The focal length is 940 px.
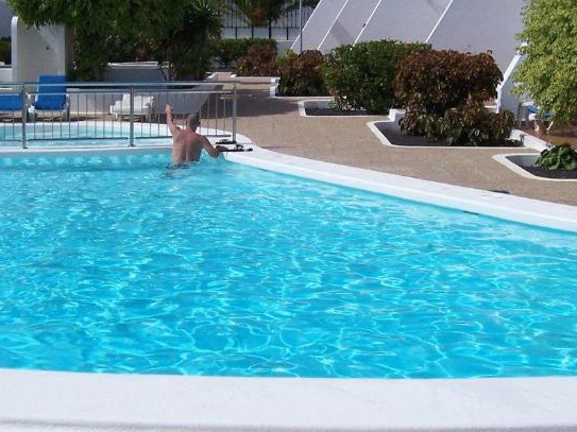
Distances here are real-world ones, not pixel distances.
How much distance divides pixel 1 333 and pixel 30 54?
54.8ft

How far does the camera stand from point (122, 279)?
9.18 metres

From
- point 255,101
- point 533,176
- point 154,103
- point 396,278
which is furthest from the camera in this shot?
point 255,101

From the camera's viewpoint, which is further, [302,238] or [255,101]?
[255,101]

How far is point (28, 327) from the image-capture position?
7874 millimetres

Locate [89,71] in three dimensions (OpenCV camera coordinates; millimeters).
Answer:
(-5027, -3657, 23523)

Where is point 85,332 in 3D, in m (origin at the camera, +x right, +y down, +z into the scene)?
(-1.70, 0.98, 7.82)

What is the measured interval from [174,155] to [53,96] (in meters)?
5.40

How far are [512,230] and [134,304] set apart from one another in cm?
449

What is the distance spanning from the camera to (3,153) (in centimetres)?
1543

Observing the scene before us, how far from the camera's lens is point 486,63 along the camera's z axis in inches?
697

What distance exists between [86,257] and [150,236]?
112 centimetres

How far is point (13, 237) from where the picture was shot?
421 inches

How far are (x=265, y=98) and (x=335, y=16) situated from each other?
12.0 m

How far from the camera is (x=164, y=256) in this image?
10.0 meters

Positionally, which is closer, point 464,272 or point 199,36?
point 464,272

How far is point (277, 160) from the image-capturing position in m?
14.4

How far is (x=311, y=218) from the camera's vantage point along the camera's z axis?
38.1 feet

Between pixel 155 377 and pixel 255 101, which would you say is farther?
pixel 255 101

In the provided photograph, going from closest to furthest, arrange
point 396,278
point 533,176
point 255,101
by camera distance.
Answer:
point 396,278
point 533,176
point 255,101

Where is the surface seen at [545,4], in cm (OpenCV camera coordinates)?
(358, -295, 1335)

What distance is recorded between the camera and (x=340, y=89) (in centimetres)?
2241

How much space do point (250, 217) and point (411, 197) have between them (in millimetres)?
2054
